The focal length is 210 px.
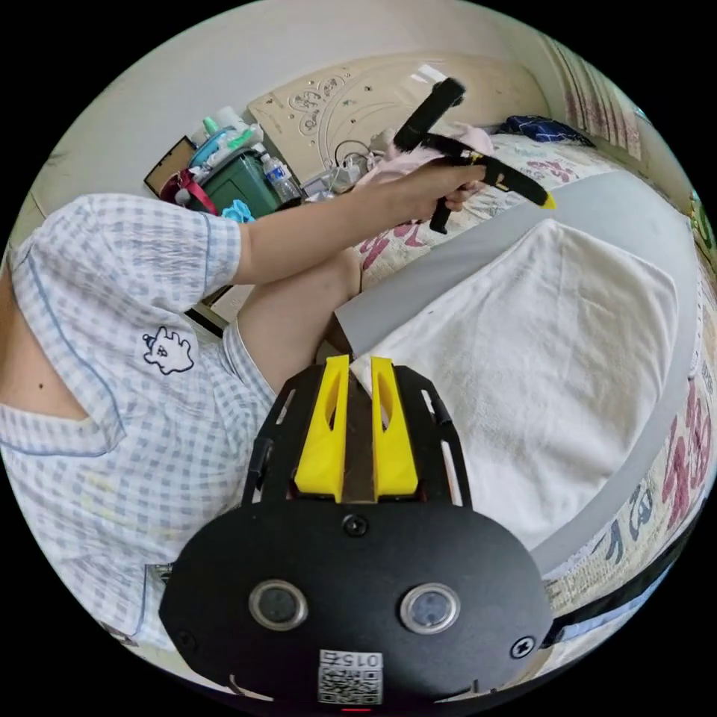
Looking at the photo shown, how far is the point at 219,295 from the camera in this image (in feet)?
3.70

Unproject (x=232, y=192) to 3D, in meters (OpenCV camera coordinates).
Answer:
(-0.727, -1.013, 0.868)

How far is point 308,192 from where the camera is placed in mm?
1268

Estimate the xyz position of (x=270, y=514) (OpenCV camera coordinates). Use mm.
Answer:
(-23, 41, 46)

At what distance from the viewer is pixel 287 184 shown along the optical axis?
1.01 m

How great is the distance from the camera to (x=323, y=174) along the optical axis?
119.4 cm

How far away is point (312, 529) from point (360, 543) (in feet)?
0.04

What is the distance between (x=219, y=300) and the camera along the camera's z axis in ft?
3.78

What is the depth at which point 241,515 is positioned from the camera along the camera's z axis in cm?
4.5

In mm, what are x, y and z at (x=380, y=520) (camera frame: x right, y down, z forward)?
(6, 40, 46)

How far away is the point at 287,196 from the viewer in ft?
3.52

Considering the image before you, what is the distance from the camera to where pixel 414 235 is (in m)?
0.55

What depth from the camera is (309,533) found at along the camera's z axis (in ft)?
0.14
